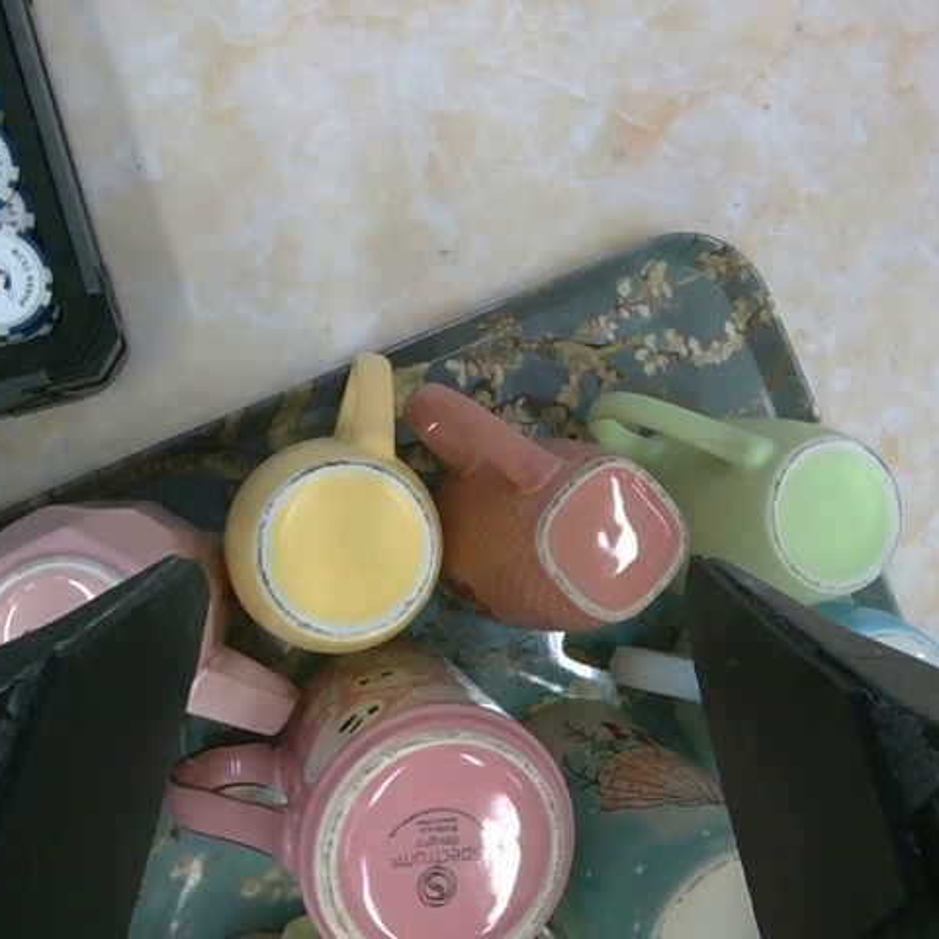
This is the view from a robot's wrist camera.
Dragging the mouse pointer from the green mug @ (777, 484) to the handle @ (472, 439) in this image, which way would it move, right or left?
left
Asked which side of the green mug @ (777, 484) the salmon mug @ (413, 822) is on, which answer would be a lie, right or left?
right
